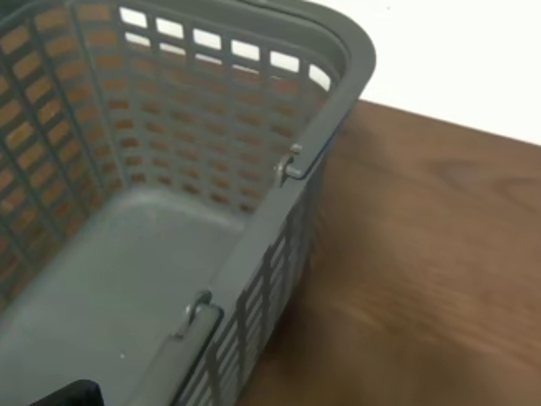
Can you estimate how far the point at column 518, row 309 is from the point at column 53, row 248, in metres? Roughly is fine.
I'd say 0.49 metres.
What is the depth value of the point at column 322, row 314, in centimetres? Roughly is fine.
The point at column 322, row 314 sits about 55 centimetres away.
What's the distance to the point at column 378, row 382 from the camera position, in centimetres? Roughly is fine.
Maybe 50 centimetres.
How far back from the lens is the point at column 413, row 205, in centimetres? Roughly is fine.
It's roughly 64 centimetres from the lens.
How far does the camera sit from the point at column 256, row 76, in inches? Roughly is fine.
Close to 19 inches.
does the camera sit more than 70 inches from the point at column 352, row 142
no
